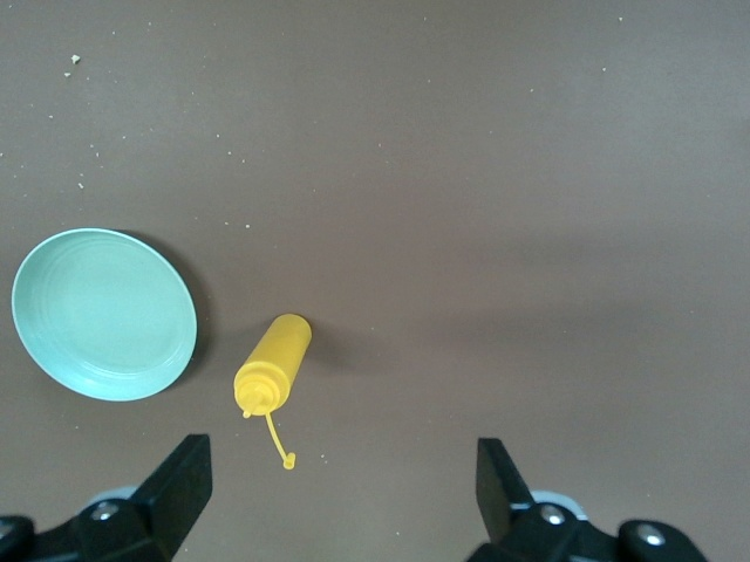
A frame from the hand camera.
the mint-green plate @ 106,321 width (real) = 19.7 centimetres.
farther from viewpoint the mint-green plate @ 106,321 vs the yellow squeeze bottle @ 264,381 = The mint-green plate.
